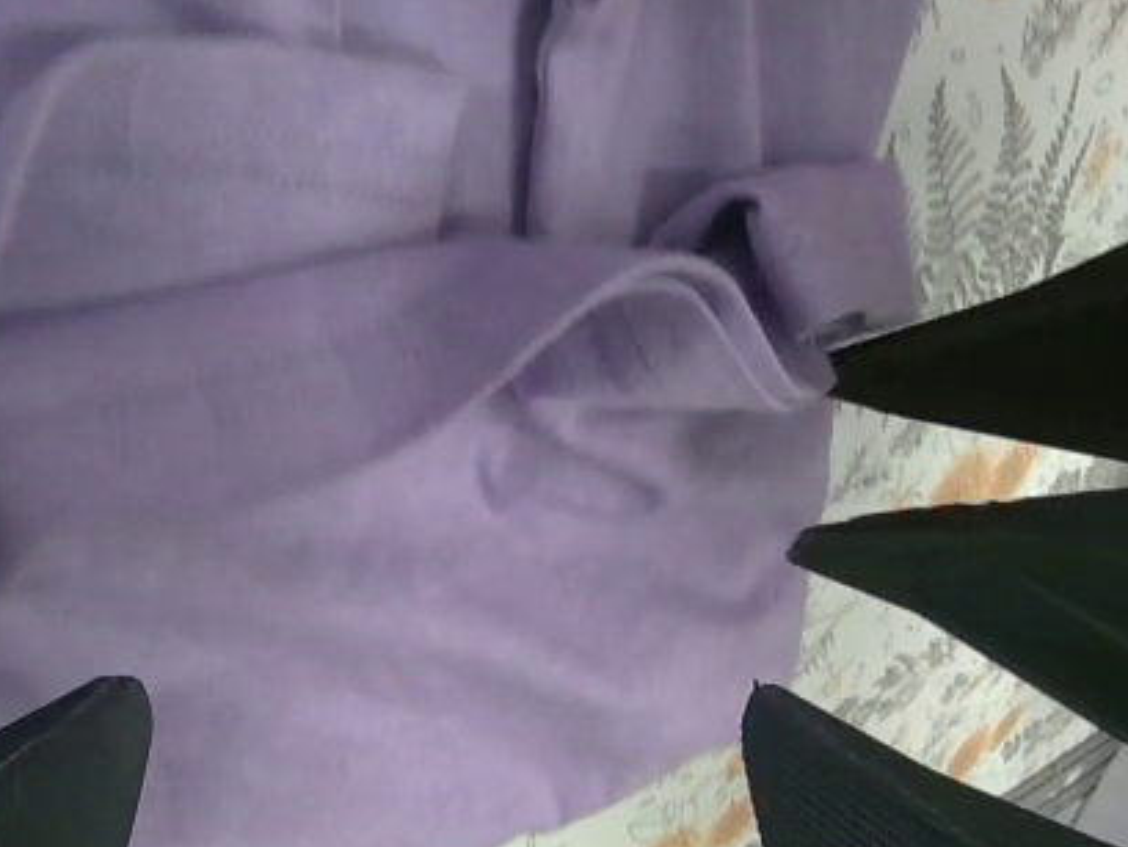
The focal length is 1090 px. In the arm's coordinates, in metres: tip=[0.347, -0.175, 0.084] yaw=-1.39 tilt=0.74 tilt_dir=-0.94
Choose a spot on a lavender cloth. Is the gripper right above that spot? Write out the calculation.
Lavender cloth: at (288, 315)
Where the gripper would land: (241, 549)
Offset right in the picture ~ 0.009 m
Offset up in the picture ~ 0.040 m
Picture right, in the arm's axes = (cos(yaw), sin(yaw)) = (cos(-1.39), sin(-1.39)) = (0.180, -0.984)
Picture up, in the arm's axes = (-sin(yaw), cos(yaw)) = (0.984, 0.180)
Move = offset right * picture right + offset up * picture up = 0.009 * (0.180, -0.984) + 0.040 * (0.984, 0.180) = (0.041, -0.002) m
Goal = tip + move = (0.347, -0.175) + (0.041, -0.002) = (0.388, -0.177) m
Length of the move = sqrt(0.041**2 + (-0.002)**2) = 0.041 m
Lined up (within 0.02 m)? 0.041 >= 0.02, so no
